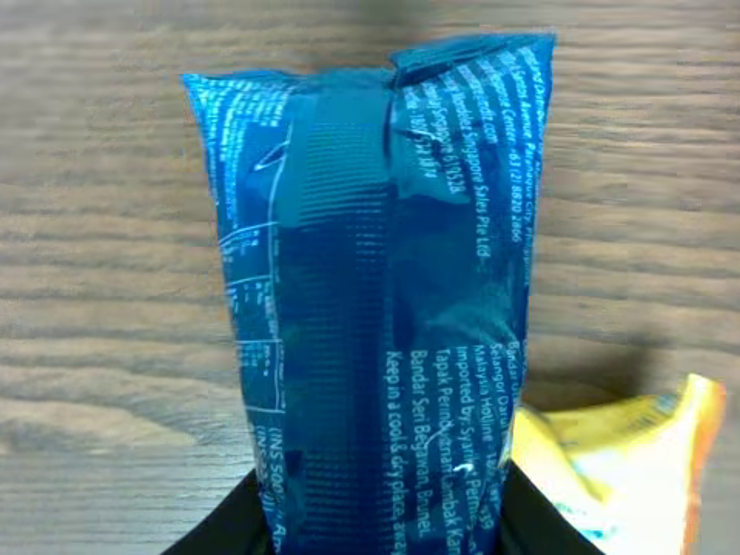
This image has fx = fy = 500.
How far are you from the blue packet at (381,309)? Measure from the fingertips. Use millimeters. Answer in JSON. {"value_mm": 46}
